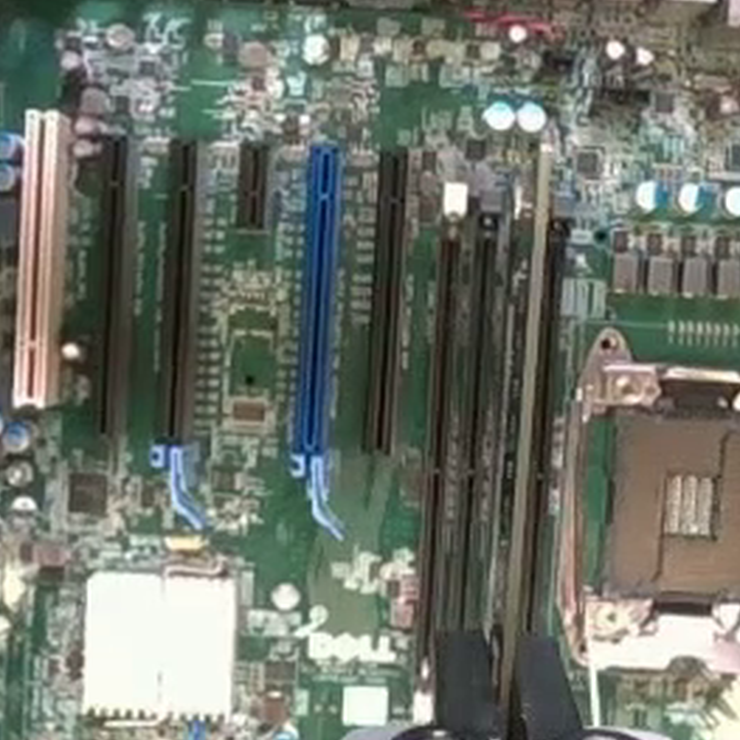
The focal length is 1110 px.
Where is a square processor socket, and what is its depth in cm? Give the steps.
Position in the image: (693, 499)
Endpoints: (685, 605), (700, 417)
Apparent size = √((700 - 685)² + (605 - 417)²) = 189 px
Physical size ≈ 5.7 cm
Distance = focal length · physical size / apparent size = 1110 · 5.7 / 189 = 33.5 cm
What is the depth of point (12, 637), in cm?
33.5
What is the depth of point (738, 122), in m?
0.33
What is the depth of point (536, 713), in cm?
12.8
